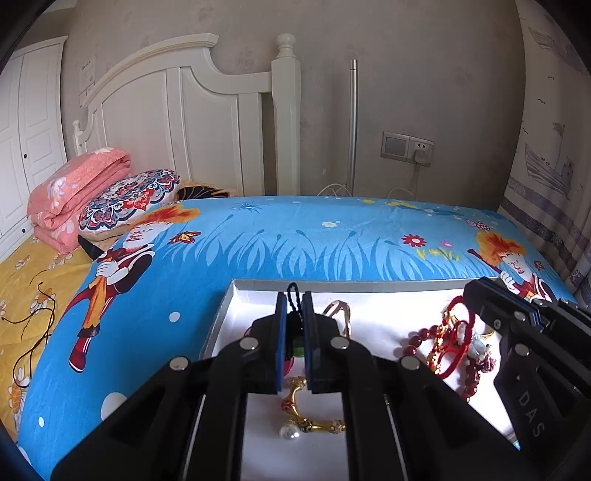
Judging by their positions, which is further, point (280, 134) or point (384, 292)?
point (280, 134)

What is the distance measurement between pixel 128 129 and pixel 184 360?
116.9cm

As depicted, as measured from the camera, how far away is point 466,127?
0.51 m

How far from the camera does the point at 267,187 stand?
2.589 feet

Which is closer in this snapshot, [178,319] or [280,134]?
[178,319]

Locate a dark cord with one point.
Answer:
(294,296)

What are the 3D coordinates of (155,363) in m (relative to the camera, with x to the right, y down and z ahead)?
(-0.121, 0.104, 0.151)

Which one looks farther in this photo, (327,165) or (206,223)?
(327,165)

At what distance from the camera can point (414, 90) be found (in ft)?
1.67

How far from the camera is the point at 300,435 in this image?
0.11 metres

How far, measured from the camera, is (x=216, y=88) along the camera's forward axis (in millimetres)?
608

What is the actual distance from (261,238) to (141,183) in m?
0.51

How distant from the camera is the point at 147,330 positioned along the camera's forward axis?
0.584 ft

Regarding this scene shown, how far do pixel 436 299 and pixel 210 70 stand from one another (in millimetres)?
862

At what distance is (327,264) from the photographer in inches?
10.35

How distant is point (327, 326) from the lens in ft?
0.30

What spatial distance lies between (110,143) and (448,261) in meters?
1.43

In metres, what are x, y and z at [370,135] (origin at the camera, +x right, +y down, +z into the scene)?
(0.239, -0.339, 0.634)
